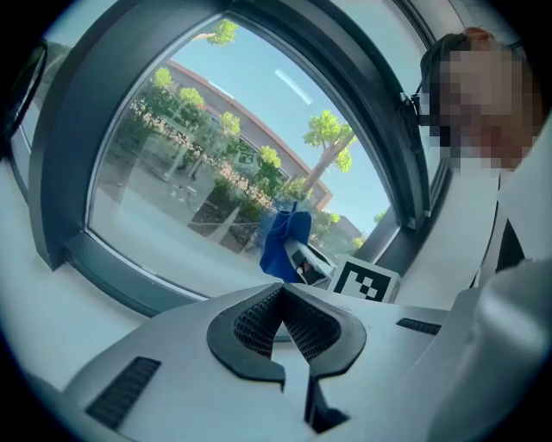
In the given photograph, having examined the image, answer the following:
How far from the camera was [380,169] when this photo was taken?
284mm

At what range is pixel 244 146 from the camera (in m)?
0.234

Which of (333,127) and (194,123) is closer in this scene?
(194,123)

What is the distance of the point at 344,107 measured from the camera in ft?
0.668

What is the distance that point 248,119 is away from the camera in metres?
0.211

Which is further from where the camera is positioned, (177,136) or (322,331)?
(177,136)

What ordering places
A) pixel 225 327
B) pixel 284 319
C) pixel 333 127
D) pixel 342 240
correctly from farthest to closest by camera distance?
pixel 342 240
pixel 333 127
pixel 284 319
pixel 225 327

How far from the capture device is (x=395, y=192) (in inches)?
12.95

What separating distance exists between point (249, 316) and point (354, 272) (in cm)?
11.7

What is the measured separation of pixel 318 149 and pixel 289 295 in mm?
293

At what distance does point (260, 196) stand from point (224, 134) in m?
0.150

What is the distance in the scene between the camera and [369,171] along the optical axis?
318 mm

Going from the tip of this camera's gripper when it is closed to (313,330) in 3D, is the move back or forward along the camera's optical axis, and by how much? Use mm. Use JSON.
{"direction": "back", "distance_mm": 43}

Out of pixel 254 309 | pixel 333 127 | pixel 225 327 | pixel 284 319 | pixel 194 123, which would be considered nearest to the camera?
pixel 225 327

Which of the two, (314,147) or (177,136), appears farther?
(314,147)

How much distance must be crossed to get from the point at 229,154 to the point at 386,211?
0.544 m

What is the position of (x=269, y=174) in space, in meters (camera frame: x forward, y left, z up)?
(0.277, 0.022, 0.099)

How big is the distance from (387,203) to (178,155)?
0.621 m

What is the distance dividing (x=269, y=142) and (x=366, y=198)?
0.330 metres

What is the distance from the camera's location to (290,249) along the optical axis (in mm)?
223

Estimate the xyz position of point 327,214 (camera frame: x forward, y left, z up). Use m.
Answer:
(0.365, -0.138, 0.015)

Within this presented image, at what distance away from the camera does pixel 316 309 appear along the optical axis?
0.067 meters

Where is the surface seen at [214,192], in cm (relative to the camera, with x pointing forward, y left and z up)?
(26.5, 14.3, 6.1)

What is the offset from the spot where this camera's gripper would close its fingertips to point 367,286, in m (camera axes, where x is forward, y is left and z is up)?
(0.004, -0.085, -0.017)

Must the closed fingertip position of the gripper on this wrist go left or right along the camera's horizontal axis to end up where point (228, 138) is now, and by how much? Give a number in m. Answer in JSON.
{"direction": "left", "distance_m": 0.106}

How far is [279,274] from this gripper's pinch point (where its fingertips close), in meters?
0.129

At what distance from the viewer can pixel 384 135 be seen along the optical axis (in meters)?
0.213
